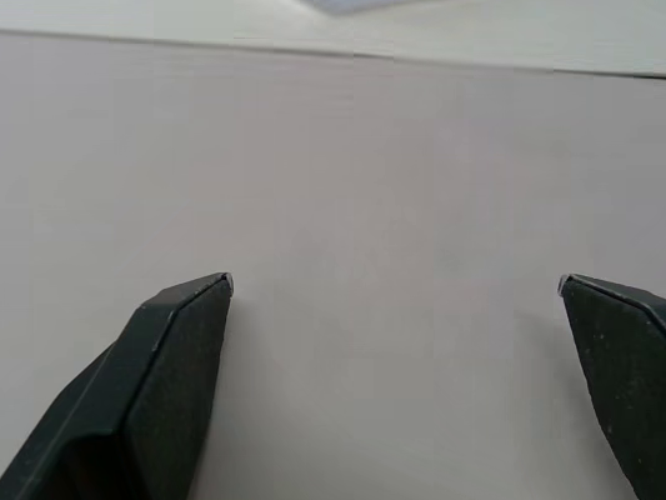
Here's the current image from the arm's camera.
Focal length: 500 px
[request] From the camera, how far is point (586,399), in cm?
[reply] It's roughly 9.4 cm from the lens.
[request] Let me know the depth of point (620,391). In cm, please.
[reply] Maybe 7.6 cm.
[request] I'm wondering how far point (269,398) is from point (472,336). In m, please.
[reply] The distance is about 0.044 m.
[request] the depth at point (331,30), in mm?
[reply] Looks like 190 mm.
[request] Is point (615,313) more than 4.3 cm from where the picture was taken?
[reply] Yes.
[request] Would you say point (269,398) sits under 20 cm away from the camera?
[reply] Yes.
